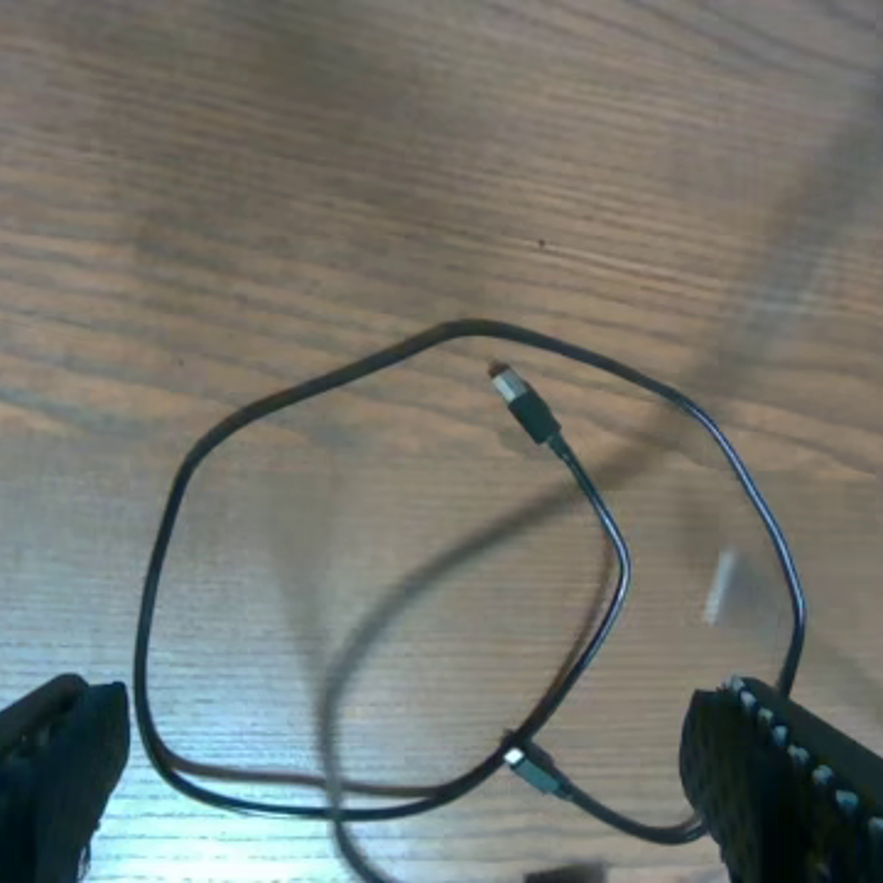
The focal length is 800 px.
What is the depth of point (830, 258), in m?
0.39
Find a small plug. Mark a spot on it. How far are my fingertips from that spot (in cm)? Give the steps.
Where the fingertips would meet: at (402, 724), depth ≈ 9.5 cm
Small plug: at (528, 405), depth ≈ 33.8 cm
Forward = object depth − fingertip depth = 33.8 − 9.5 = 24.3 cm
Right of the fingertips ≈ 5.1 cm
Down from the fingertips ≈ -4.9 cm
Distance = √(forward² + right² + down²) = √(24.3² + 5.1² + (-4.9)²) = 25.3 cm
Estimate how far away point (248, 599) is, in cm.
30.1
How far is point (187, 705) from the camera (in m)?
0.29
